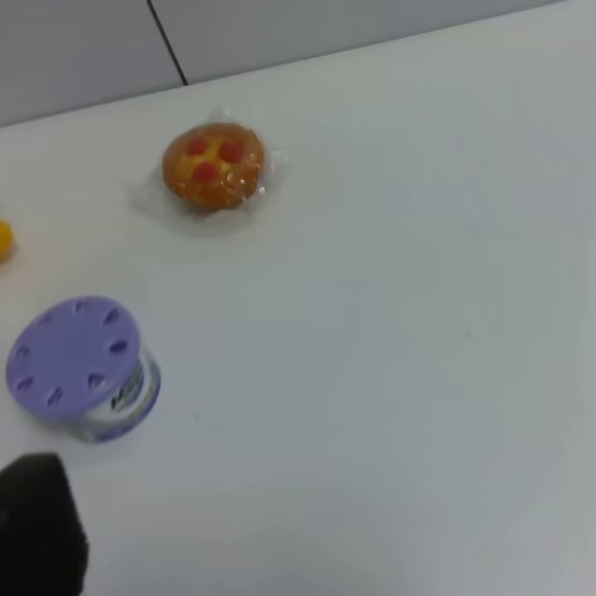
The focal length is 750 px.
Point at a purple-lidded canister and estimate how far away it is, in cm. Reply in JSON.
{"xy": [80, 368], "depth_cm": 43.7}
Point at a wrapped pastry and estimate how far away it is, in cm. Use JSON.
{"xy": [210, 167], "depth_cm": 56.0}
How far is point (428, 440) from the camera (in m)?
0.438
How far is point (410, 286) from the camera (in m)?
0.510
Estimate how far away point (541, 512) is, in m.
0.404
